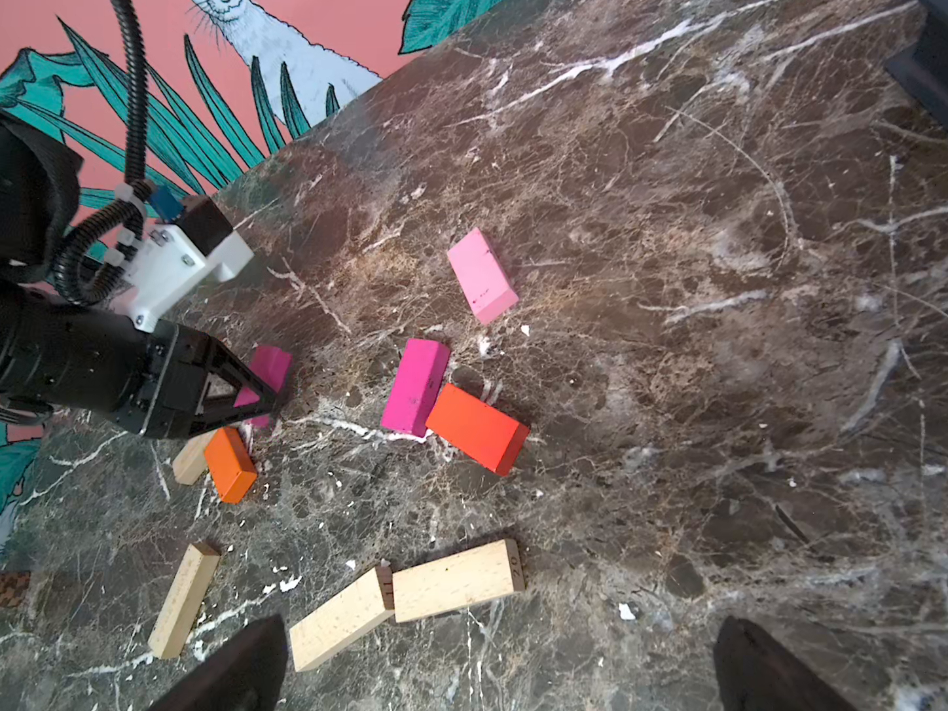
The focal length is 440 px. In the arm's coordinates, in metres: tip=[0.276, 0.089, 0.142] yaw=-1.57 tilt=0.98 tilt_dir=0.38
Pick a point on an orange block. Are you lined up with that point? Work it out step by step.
Orange block: at (473, 425)
Going straight down, the gripper lands at: (636, 619)
Gap right in the picture ≈ -0.079 m
Gap up in the picture ≈ 0.095 m
Picture right, in the arm's axes = (cos(yaw), sin(yaw)) = (cos(-1.57), sin(-1.57)) = (0.001, -1.000)
Picture up, in the arm's axes = (-sin(yaw), cos(yaw)) = (1.000, 0.001)
Move = gap right · picture right + gap up · picture up = -0.079 · (0.001, -1.000) + 0.095 · (1.000, 0.001) = (0.095, 0.079) m
New position = tip + move = (0.276, 0.089) + (0.095, 0.079) = (0.371, 0.168) m
Length of the move = √(0.095² + 0.079²) = 0.124 m
Lined up (within 0.02 m)? 0.124 ≥ 0.02, so no
